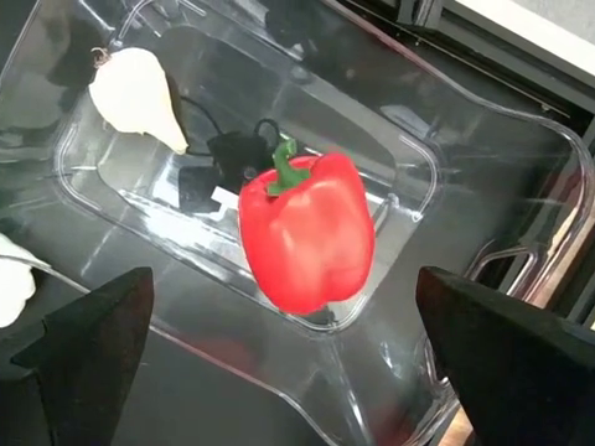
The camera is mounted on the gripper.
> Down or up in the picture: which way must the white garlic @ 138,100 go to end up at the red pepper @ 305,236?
Down
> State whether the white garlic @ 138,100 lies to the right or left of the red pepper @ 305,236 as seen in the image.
Left
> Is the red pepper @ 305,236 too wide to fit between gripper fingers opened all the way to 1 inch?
Yes
